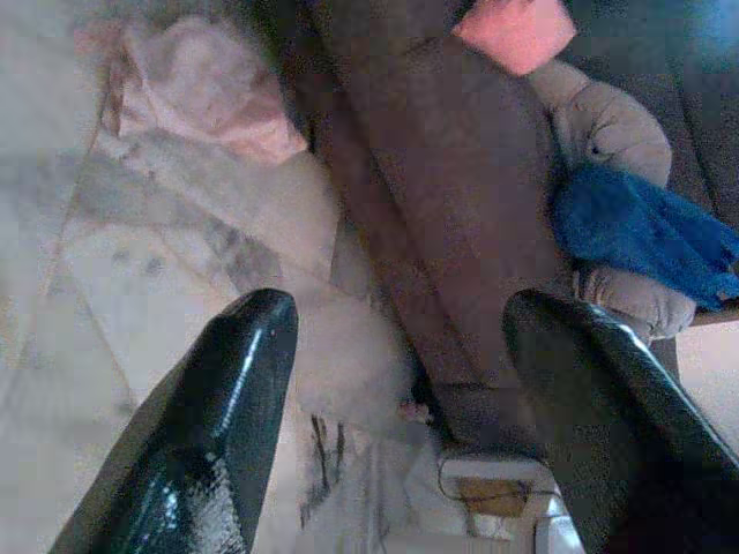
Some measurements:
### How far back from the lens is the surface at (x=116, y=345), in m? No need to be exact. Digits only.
0.68

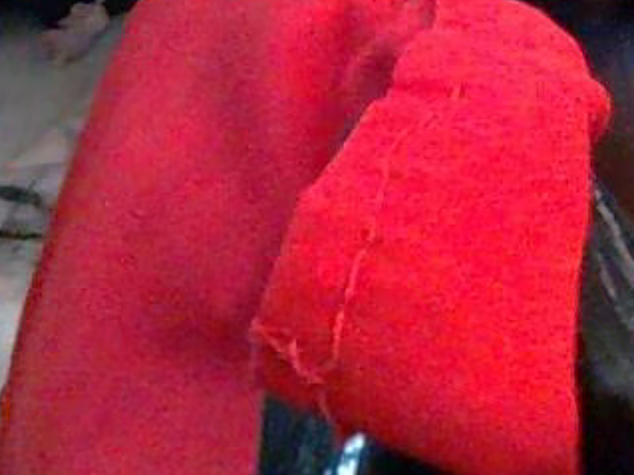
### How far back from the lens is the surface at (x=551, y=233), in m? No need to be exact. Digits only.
0.06

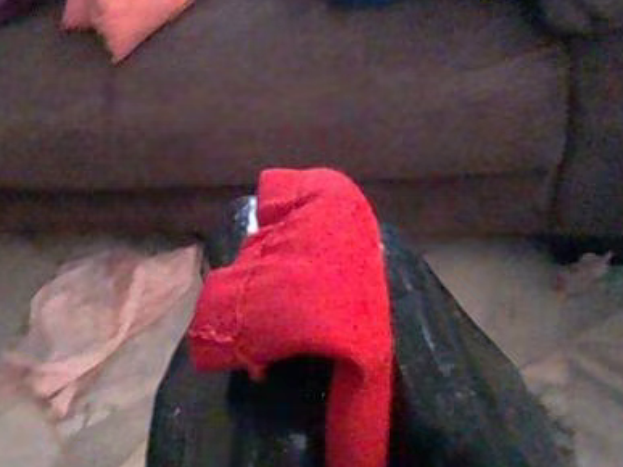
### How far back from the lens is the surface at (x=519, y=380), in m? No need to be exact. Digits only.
0.07

